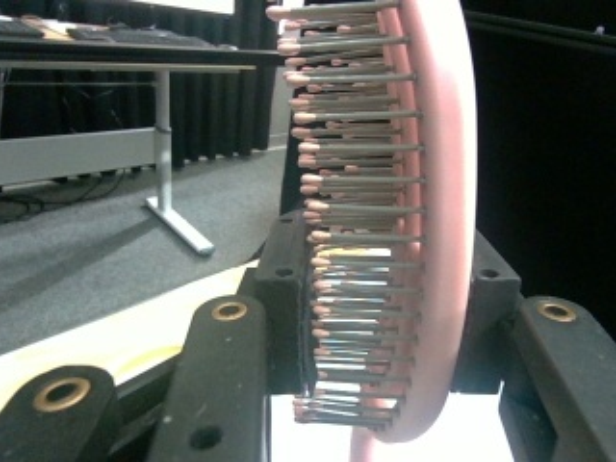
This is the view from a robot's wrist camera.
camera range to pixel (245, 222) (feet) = 6
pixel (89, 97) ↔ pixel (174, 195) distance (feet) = 2
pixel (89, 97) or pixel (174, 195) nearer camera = pixel (89, 97)
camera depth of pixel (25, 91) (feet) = 5
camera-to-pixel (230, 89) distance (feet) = 8
